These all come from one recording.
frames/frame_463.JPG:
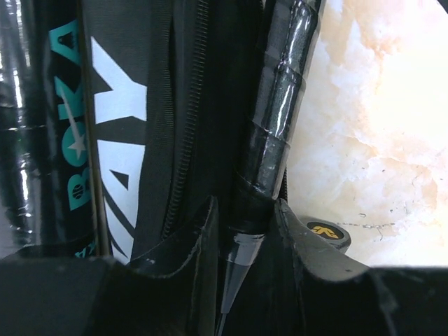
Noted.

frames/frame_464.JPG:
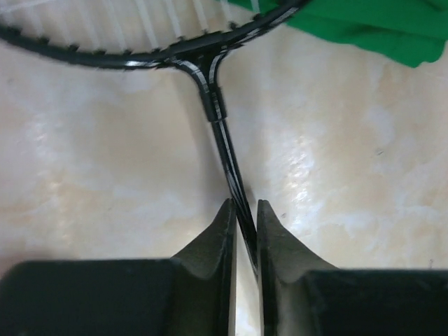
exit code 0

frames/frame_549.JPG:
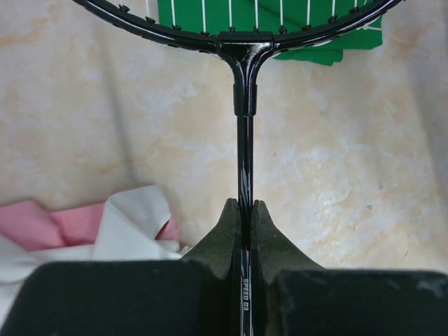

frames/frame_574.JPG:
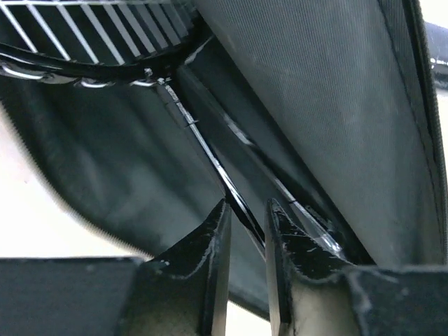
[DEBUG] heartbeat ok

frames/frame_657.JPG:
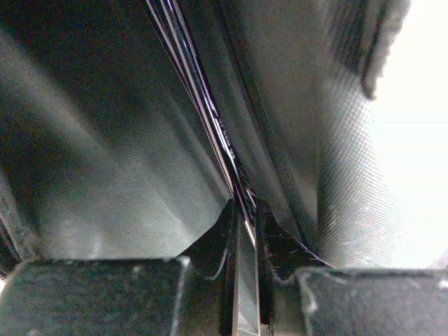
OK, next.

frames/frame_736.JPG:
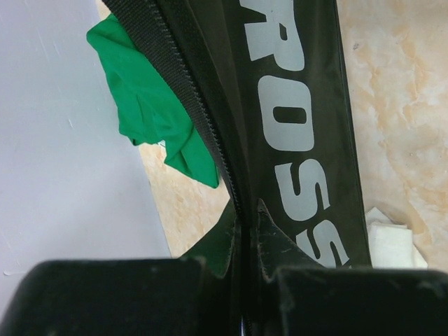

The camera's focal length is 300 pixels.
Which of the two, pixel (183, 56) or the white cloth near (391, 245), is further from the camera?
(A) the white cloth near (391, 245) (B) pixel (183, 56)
A
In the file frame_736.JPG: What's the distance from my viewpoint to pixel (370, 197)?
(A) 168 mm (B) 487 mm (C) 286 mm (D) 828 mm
C
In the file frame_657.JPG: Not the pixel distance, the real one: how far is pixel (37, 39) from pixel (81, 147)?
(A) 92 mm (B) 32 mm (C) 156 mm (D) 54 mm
D
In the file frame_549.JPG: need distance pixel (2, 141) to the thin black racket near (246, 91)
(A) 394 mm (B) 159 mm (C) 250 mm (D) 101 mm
C
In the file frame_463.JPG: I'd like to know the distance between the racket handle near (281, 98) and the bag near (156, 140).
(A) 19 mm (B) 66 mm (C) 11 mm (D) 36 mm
B
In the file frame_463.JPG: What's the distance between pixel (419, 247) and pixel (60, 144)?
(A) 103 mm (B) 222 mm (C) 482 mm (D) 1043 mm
B
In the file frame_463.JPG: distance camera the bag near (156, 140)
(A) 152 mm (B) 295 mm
A
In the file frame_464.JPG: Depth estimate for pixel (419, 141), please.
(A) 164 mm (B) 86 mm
A
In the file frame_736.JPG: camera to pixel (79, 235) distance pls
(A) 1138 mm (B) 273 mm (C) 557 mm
C
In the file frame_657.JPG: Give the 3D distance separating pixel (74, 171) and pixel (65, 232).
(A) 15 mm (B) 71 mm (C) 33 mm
C
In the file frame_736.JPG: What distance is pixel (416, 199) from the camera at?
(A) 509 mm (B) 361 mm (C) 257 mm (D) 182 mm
C
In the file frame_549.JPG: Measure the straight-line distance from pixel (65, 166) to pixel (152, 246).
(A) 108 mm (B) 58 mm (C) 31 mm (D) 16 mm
A
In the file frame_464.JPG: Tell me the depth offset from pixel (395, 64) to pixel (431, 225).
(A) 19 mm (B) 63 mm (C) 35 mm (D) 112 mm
C
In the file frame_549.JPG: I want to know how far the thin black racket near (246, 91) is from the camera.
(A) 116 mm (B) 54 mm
A
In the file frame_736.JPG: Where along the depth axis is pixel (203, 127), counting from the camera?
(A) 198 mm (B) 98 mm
B
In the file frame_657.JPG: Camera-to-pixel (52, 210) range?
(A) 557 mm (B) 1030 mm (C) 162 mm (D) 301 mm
C
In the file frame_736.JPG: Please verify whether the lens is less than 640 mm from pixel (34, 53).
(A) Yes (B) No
A
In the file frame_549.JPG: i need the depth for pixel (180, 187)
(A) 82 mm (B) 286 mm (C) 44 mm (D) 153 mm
B
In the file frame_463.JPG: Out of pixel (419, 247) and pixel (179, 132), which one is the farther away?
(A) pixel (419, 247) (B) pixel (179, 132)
A
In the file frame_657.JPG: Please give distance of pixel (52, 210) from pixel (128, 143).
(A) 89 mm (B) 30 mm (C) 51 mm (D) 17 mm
C
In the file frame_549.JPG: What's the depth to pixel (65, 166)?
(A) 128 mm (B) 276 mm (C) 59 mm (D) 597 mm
B
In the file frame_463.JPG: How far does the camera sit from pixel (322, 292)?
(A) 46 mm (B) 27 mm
A
